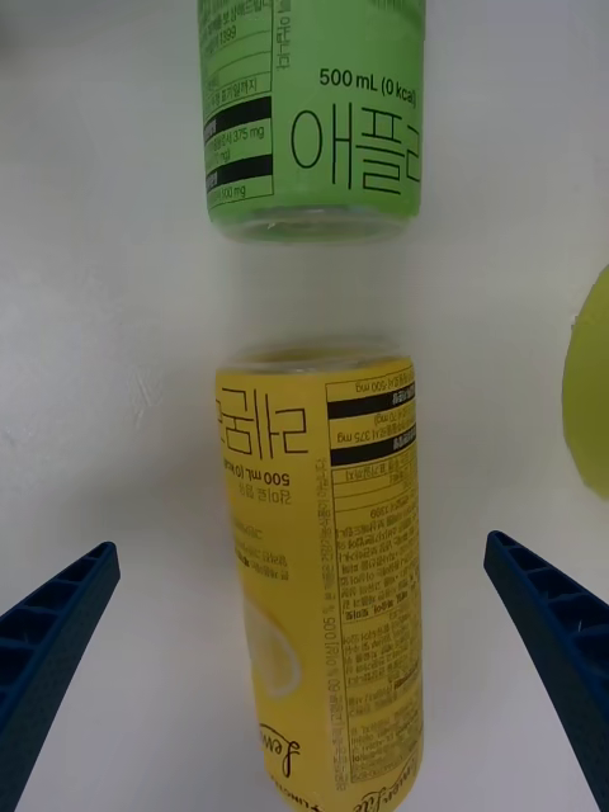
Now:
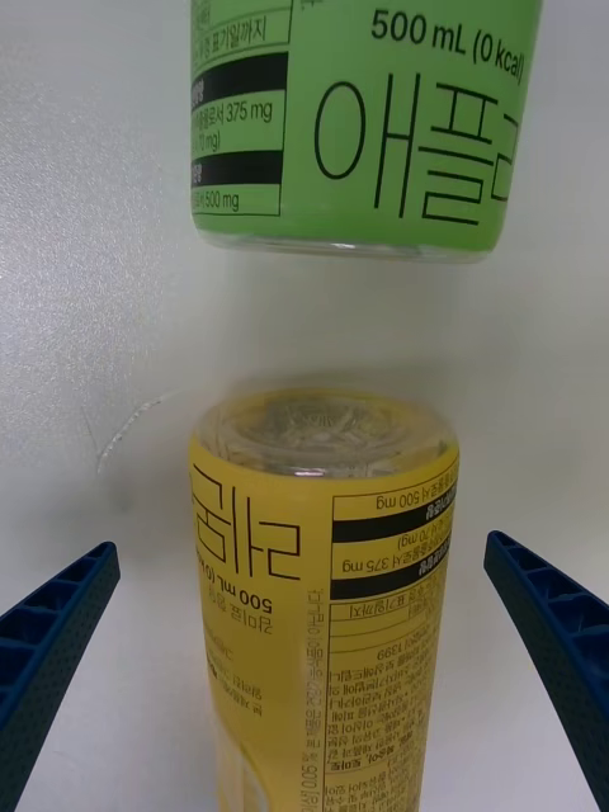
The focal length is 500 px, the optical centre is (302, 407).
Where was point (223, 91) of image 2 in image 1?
[230, 124]
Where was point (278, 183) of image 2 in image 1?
[271, 174]
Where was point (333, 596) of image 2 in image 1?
[332, 463]
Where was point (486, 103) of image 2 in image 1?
[394, 118]
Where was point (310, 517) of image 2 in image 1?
[311, 400]
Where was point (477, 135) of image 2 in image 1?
[391, 137]
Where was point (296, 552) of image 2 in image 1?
[303, 430]
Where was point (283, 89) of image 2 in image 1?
[269, 117]
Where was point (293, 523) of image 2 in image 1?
[300, 407]
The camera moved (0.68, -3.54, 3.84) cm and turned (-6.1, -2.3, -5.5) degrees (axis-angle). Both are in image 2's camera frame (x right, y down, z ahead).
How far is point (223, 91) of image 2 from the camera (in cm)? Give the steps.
Match in image 1: (230, 124)
Lens distortion: small
Corrected for the turn = (230, 124) rotated by (6.1, 2.3, 5.5) degrees = (278, 45)
Shift in x = 278 - 223 = 55 px
Pixels from centre = 278 - 302 = -24 px
Depth = (focal length · move right - pixels from centre · move ahead) / shift = (500 · 0.68 - (-24) · 3.84) / 55 = (340 - (-92.16)) / 55 = 432.16 / 55 = 7.9 cm
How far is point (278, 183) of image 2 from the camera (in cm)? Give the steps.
Match in image 1: (271, 174)
Lens distortion: small
Corrected for the turn = (271, 174) rotated by (6.1, 2.3, 5.5) degrees = (316, 105)
Shift in y = 105 - 183 = -78 px
Pixels from centre = 105 - 407 = -302 px
Depth = (focal length · move down - pixels from centre · move ahead) / shift = (500 · (-3.54) - (-302) · 3.84) / (-78) = (-1770 - (-1159.68)) / (-78) = -610.32 / (-78) = 7.8 cm
